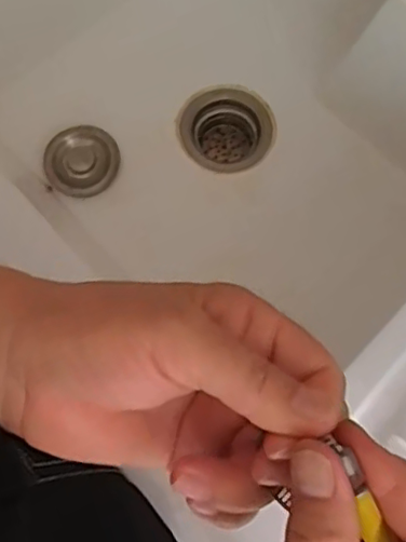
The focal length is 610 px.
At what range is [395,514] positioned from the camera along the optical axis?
204mm

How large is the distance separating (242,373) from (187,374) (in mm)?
18

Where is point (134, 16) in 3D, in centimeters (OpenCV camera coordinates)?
(-8.8, -32.6, 73.8)

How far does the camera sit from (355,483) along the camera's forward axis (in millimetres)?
205

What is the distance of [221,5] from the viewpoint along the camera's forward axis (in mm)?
730

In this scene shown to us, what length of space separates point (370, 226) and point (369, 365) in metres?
0.286

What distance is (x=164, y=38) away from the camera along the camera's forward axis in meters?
0.764

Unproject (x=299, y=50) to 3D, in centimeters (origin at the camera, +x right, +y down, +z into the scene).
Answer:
(12.6, -28.7, 75.7)

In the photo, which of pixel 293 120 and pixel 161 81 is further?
pixel 161 81

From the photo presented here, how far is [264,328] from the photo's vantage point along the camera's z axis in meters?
0.234

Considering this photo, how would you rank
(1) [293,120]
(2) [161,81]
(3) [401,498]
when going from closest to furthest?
(3) [401,498] < (1) [293,120] < (2) [161,81]

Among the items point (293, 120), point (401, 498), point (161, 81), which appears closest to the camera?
point (401, 498)

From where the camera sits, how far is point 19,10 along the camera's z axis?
63.7 centimetres

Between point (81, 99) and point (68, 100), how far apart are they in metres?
0.019

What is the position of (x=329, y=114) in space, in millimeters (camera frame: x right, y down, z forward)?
(143, -177, 672)

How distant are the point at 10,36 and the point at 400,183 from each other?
1.535 ft

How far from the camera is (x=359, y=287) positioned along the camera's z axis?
716 mm

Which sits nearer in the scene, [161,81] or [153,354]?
[153,354]

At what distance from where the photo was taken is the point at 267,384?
21.0 centimetres

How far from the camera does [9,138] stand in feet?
2.267

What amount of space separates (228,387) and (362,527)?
55mm

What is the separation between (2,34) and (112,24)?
0.503 ft
